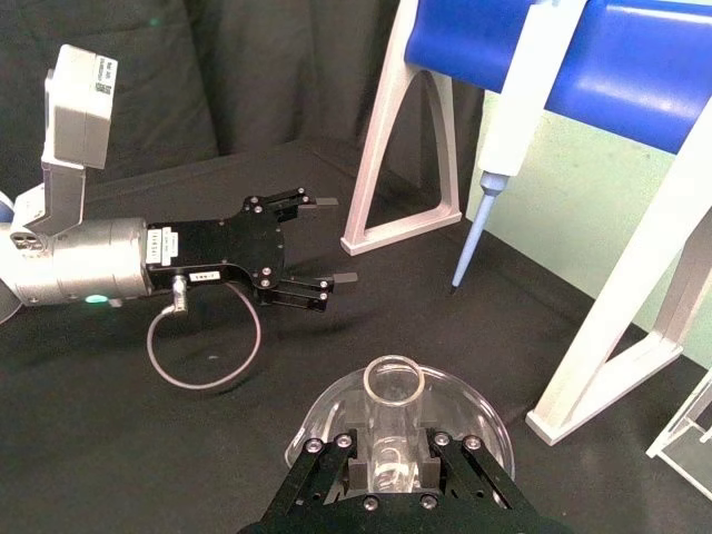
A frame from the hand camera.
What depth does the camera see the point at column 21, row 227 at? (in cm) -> 25.4cm
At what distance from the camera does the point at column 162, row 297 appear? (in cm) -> 44.9cm
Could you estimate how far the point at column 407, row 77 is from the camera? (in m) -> 0.424m
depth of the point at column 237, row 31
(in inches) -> 25.3in
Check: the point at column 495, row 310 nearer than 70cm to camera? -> yes
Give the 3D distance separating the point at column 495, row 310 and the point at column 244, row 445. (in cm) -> 26.7cm
